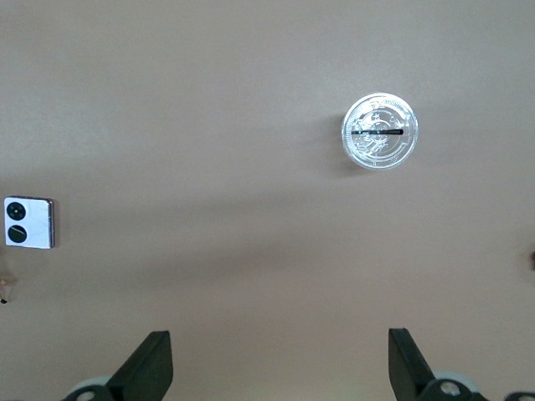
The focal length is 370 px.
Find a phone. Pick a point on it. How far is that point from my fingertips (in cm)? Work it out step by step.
Where the fingertips would meet: pixel (280, 335), depth ≈ 16.4 cm
Phone: pixel (29, 223), depth ≈ 61.4 cm
Forward = object depth - fingertip depth = 61.4 - 16.4 = 45.0 cm
Right of the fingertips ≈ -45.4 cm
Down from the fingertips ≈ -2.3 cm
Straight-line distance = √(forward² + right² + down²) = √(45.0² + (-45.4)² + (-2.3)²) = 64.0 cm
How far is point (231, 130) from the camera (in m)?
0.602
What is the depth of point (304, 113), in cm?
59.6
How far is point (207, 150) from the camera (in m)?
0.607
